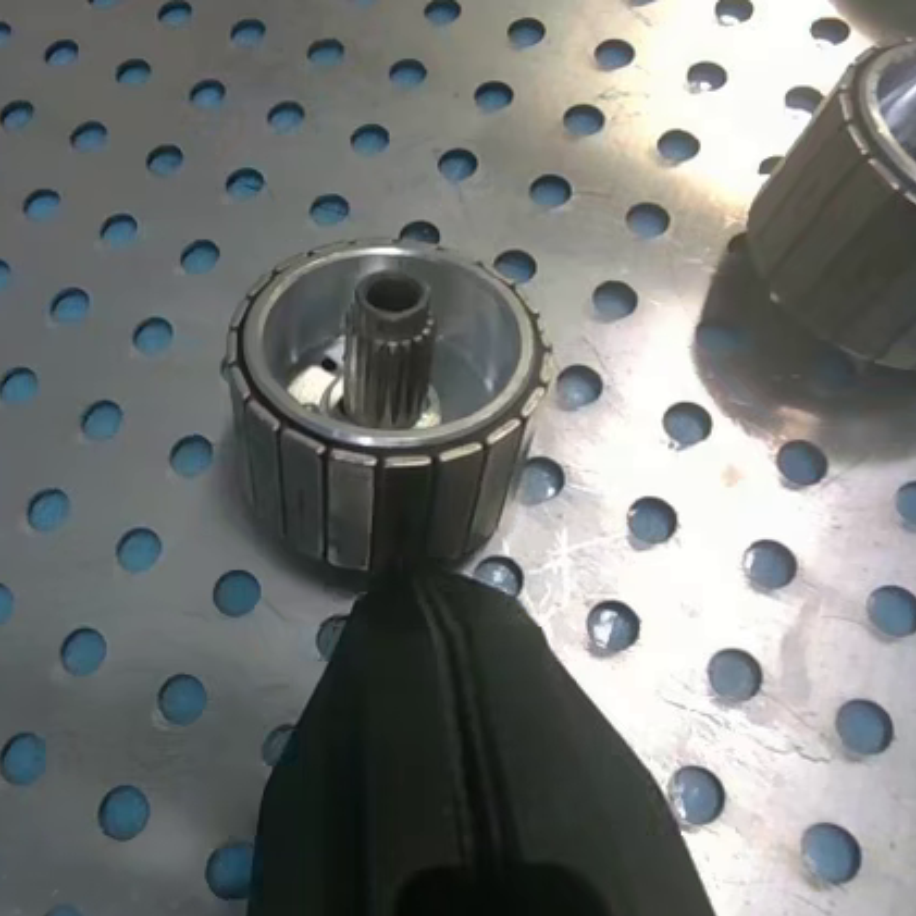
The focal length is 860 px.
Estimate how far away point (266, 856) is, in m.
0.07
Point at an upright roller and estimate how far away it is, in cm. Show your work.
Pixel: (386, 414)
Opposite edges: (387, 242), (387, 564)
Size in pixels = 564 - 242 = 322 px
Physical size ≈ 4.1 cm
Distance = focal length × physical size / size in pixels = 860 × 4.1 / 322 = 11.0 cm
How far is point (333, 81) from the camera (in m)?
0.14
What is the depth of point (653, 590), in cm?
10.8
